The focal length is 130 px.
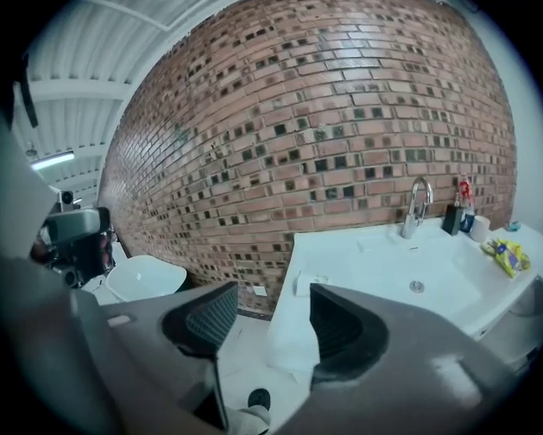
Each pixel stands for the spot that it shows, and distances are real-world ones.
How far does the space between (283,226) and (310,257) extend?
20.8cm

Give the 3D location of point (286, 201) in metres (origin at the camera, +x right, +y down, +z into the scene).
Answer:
(0.066, -0.072, 0.582)

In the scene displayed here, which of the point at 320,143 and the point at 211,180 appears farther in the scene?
the point at 211,180

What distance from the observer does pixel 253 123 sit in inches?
19.61

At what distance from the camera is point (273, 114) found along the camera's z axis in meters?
0.462

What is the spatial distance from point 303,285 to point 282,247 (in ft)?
1.137

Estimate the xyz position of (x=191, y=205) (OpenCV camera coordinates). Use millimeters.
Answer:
(-529, -77, 778)

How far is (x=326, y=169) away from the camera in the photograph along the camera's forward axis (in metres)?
0.483

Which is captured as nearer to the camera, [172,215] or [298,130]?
[298,130]

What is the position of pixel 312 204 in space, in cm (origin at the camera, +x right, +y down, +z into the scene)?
(17.7, -5.5, 55.2)

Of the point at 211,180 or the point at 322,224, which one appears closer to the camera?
the point at 322,224

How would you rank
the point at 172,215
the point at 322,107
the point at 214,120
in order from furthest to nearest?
the point at 172,215 > the point at 214,120 > the point at 322,107

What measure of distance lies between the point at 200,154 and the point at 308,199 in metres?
0.619

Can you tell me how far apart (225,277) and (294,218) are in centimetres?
73.0

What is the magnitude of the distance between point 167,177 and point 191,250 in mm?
598

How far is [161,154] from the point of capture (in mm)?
716

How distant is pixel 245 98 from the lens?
46.3 centimetres

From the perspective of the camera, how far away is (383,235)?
45.5 cm

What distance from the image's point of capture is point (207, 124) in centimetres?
55.5

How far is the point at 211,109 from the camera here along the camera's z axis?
519mm

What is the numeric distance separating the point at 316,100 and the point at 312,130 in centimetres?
13.0

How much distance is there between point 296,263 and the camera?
456 millimetres

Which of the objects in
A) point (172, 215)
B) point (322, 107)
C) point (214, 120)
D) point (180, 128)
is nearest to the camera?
point (322, 107)
